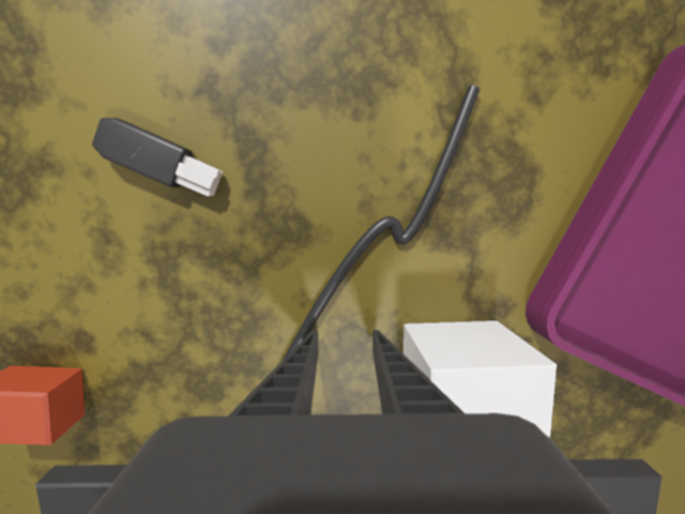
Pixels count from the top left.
Prompt: please estimate depth for point (93,327)
(a) 16.8 cm (b) 11.7 cm (c) 5.7 cm (d) 8.2 cm
Response: a

Prompt: Could you estimate how far the block at (39,404) is from the camera?
(a) 27.2 cm (b) 49.9 cm (c) 14.8 cm
Response: c

Prompt: What depth does the camera see point (338,167) at?
(a) 4.5 cm (b) 8.5 cm (c) 30.3 cm (d) 16.1 cm
Response: d

Prompt: What's the camera depth reading for the plug at (153,156)?
(a) 14.5 cm (b) 10.0 cm
Response: a

Prompt: Has point (564,315) got more than 8 cm of space between it and the camera?
(a) Yes (b) No
Response: a

